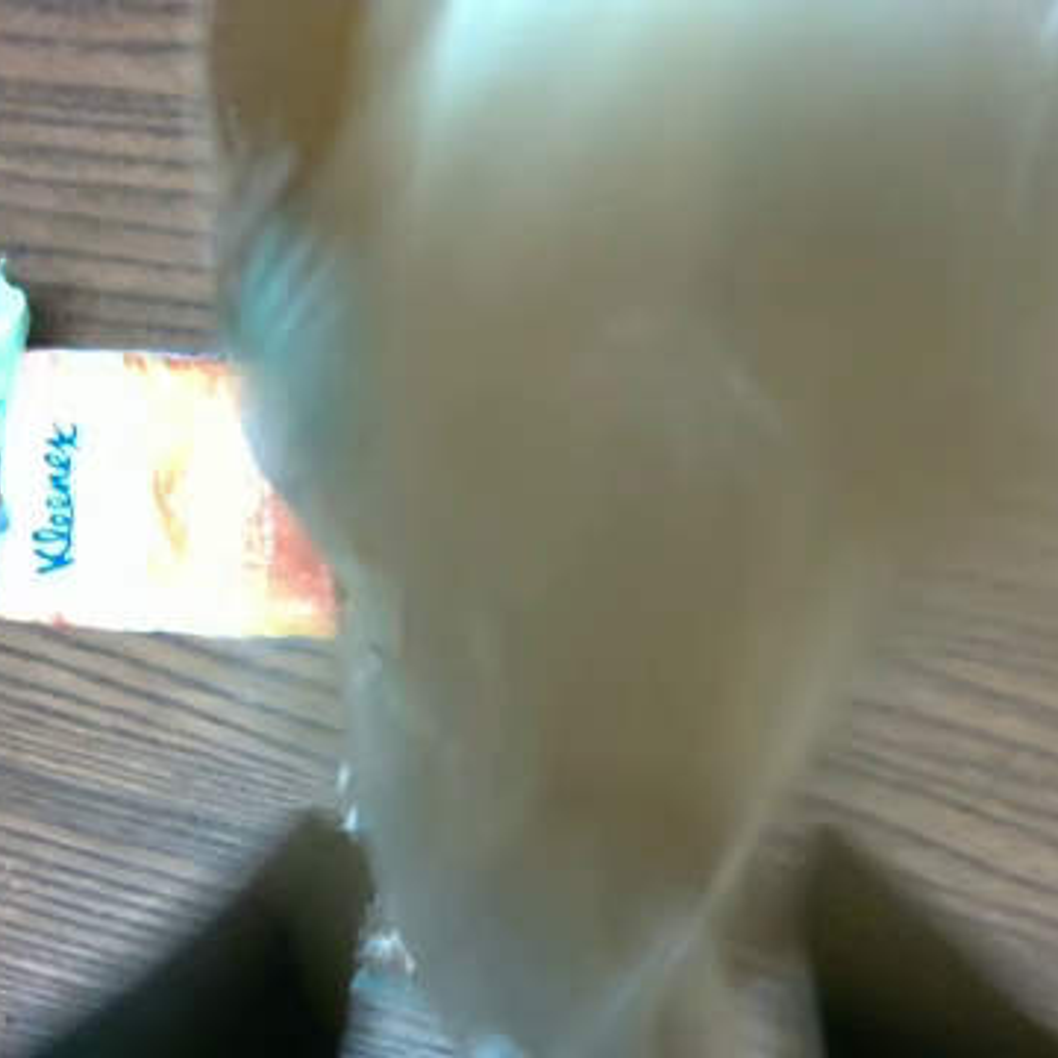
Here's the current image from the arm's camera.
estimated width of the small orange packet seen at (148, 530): 5.2 cm
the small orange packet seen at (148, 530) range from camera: 17.5 cm
